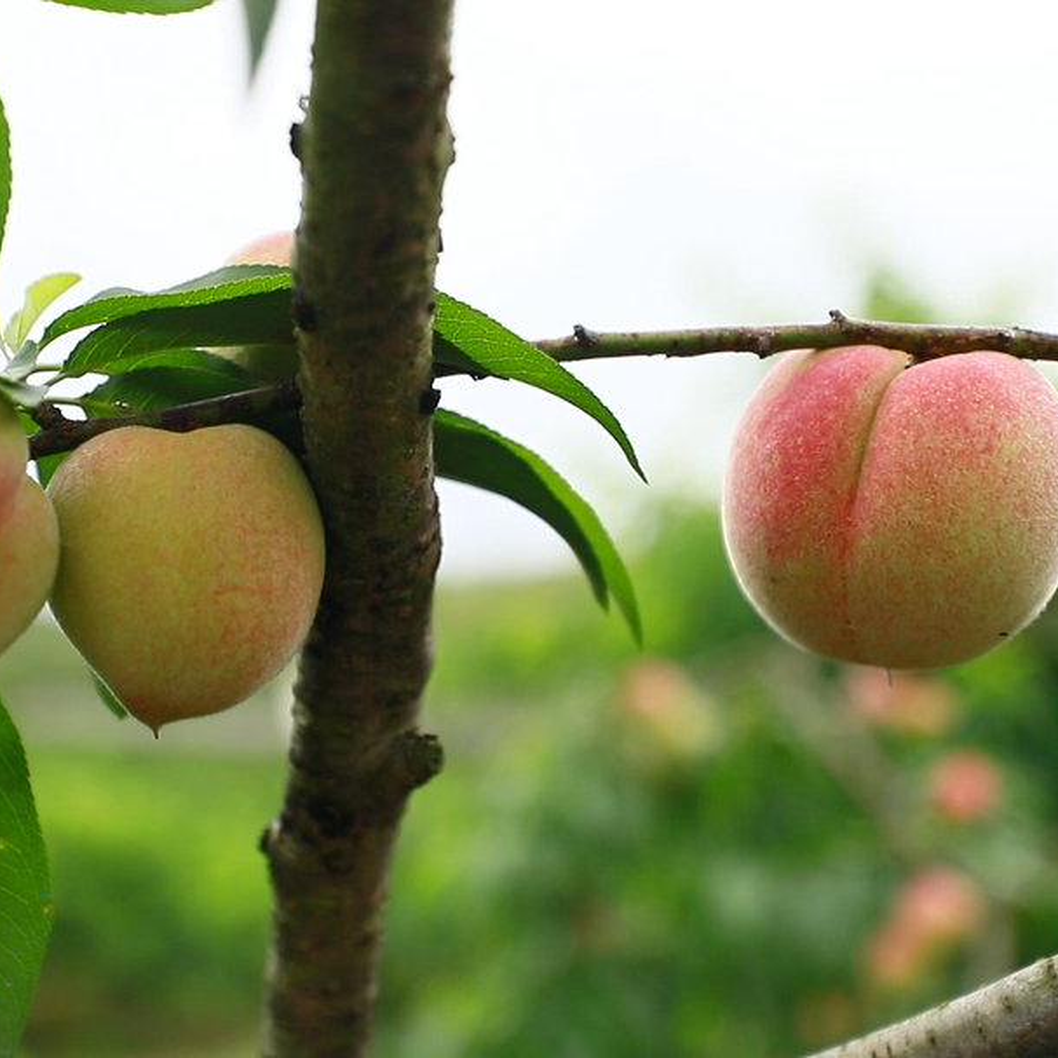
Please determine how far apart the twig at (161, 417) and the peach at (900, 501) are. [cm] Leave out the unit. 14.4
